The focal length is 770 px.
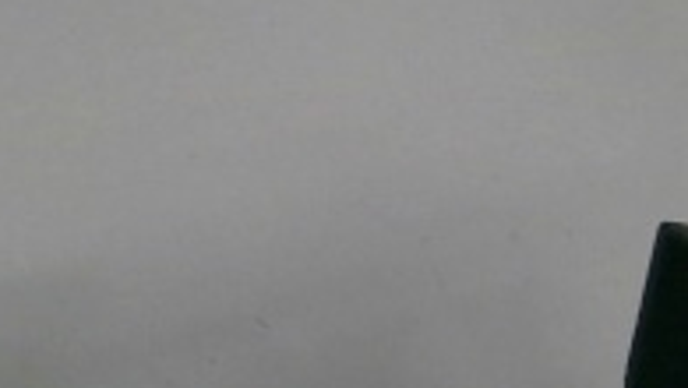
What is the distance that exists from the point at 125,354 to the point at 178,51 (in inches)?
2.69

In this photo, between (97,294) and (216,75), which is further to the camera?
(216,75)

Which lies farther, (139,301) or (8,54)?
(8,54)

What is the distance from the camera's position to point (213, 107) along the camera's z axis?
150 mm

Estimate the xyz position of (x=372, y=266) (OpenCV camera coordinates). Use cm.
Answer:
(0.4, 1.3, 13.6)

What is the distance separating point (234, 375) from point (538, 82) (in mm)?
92

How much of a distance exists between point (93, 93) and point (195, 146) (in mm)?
24

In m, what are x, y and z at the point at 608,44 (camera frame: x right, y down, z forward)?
(0.056, -0.032, 0.181)

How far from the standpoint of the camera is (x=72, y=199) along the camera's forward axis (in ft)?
0.434

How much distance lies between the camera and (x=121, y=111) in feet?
0.479

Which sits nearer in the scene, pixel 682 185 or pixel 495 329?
pixel 495 329

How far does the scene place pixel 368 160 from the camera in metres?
0.150

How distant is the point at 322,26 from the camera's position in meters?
0.169

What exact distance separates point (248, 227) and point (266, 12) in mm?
56

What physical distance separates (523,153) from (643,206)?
2.4cm

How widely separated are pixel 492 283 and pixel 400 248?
17 millimetres

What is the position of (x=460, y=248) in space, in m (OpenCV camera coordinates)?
(0.020, 0.010, 0.142)

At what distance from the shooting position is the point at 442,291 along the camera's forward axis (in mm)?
136

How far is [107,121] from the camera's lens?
0.472ft

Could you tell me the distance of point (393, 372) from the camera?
0.412 feet

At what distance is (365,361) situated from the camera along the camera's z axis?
4.94 inches
